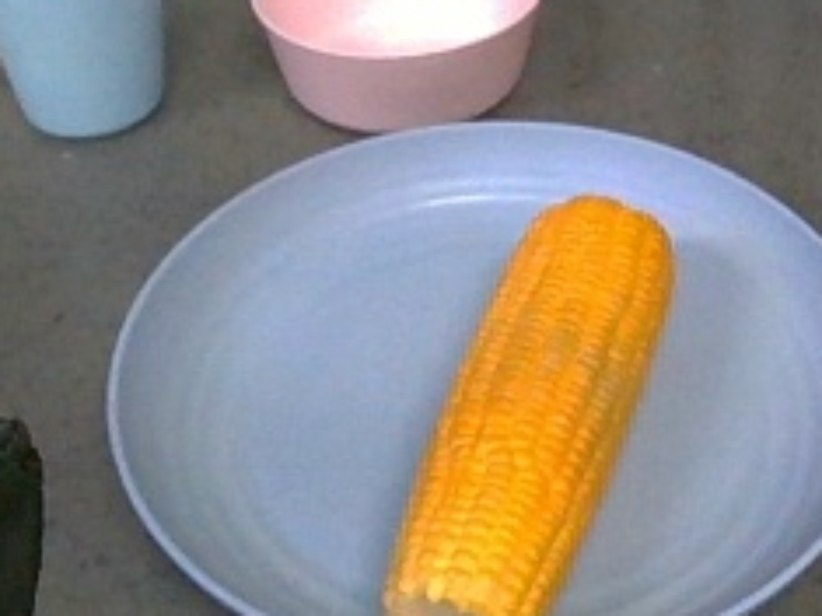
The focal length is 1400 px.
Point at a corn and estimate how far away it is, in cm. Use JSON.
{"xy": [540, 411], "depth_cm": 35.6}
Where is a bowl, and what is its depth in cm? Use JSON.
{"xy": [400, 15], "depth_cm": 60.0}
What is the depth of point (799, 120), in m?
0.549
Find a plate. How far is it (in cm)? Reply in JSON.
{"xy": [292, 348], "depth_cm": 43.6}
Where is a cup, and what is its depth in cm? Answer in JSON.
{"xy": [57, 61], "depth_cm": 52.1}
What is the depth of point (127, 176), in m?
0.526
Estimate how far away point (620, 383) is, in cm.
37.6
